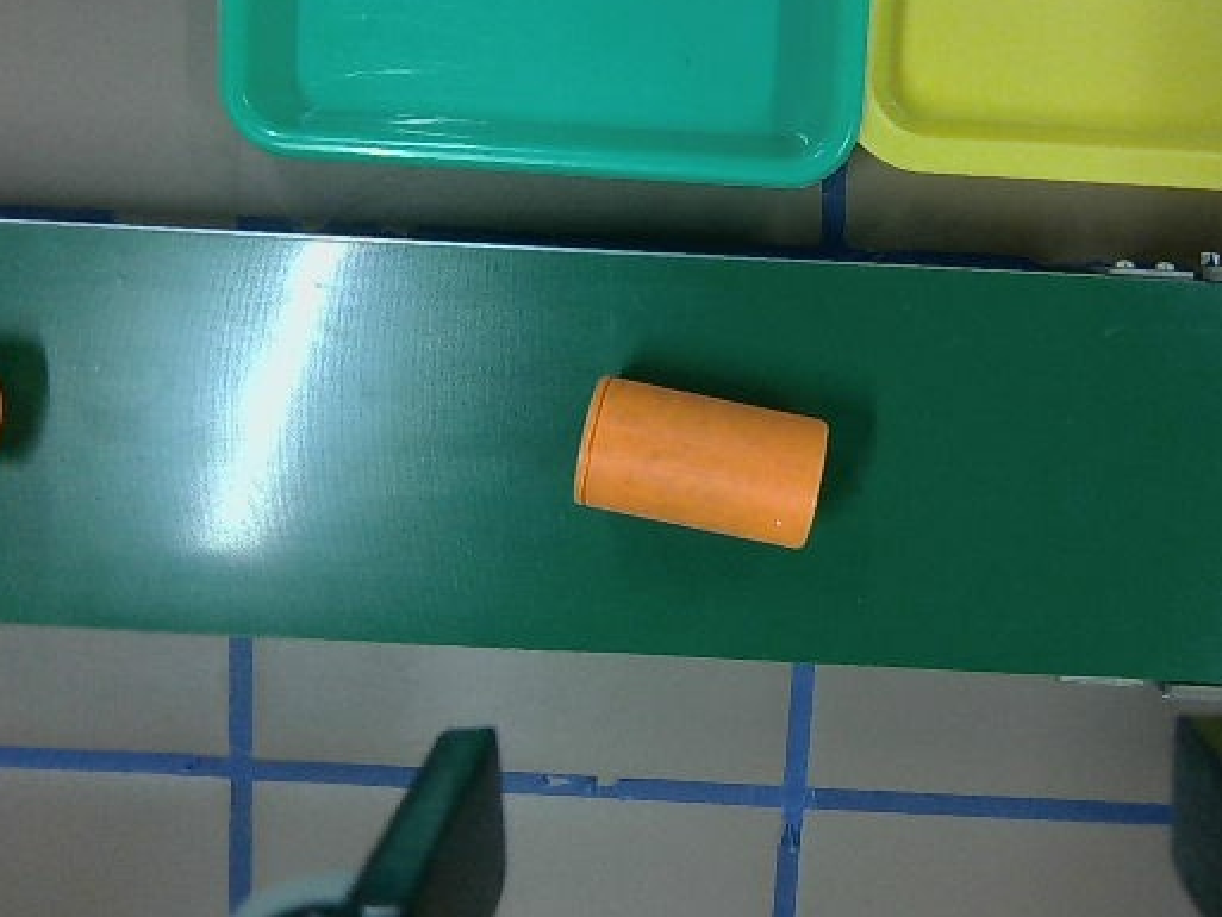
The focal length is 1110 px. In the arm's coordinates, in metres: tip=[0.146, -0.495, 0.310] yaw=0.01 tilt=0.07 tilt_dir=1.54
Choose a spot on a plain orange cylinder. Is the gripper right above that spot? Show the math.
Plain orange cylinder: pixel (691, 460)
Where the gripper would land: (784, 492)
Offset right in the image: about -0.031 m
Offset up in the image: about 0.012 m
Image right, in the arm's axes = (cos(yaw), sin(yaw)) = (cos(0.01), sin(0.01)) = (1.000, 0.010)
Image up, in the arm's axes = (-sin(yaw), cos(yaw)) = (-0.010, 1.000)
Move = offset right * image right + offset up * image up = -0.031 * (1.000, 0.010) + 0.012 * (-0.010, 1.000) = (-0.031, 0.012) m
Target = tip + move = (0.146, -0.495) + (-0.031, 0.012) = (0.115, -0.483) m
Length of the move = sqrt((-0.031)^2 + 0.012^2) = 0.033 m
Lined up (within 0.02 m)? 0.033 >= 0.02, so no
